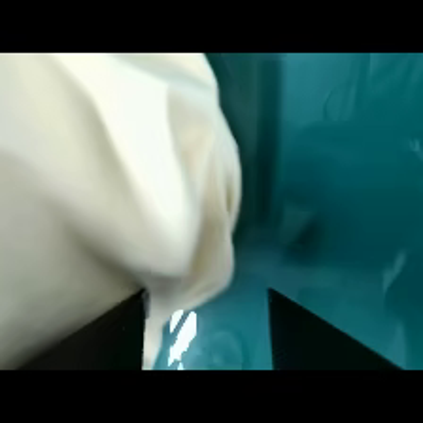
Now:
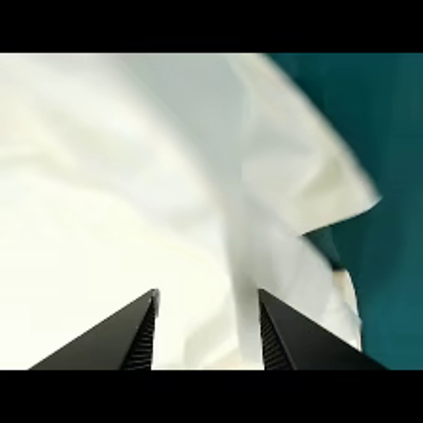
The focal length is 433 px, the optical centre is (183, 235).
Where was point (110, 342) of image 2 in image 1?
on the gripper
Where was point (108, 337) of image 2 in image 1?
on the gripper
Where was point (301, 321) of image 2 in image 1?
on the gripper
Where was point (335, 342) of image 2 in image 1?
on the gripper
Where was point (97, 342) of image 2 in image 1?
on the gripper
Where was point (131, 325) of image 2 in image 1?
on the gripper
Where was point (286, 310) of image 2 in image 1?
on the gripper
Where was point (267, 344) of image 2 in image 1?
on the gripper
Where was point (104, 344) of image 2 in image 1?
on the gripper
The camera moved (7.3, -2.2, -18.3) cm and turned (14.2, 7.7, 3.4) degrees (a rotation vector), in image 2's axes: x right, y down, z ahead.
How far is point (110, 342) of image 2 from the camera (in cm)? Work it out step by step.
Match in image 1: it moves with the camera, so can't triangulate
Depth by eye ≈ 11.8 cm
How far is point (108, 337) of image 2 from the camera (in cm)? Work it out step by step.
Match in image 1: it moves with the camera, so can't triangulate
Depth by eye ≈ 12.1 cm
